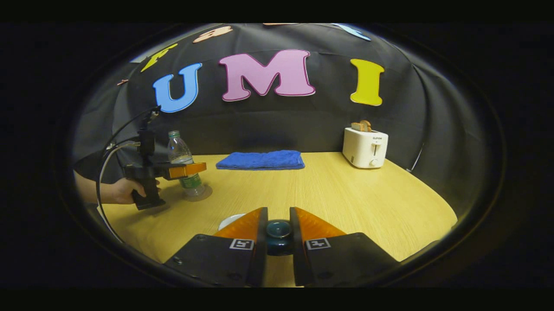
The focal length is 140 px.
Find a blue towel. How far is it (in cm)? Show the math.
Pixel: (285, 159)
Edges: (219, 161), (301, 159)
Size in the image = sqrt((301 - 219)**2 + (161 - 159)**2) = 82 px
Physical size ~ 36.8 cm
Depth = focal length * physical size / size in the image = 140 * 36.8 / 82 = 62.8 cm
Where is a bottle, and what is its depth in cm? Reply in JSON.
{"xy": [179, 154], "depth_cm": 29.3}
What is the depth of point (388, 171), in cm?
42.0
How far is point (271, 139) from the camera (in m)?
0.660
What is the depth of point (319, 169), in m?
0.518
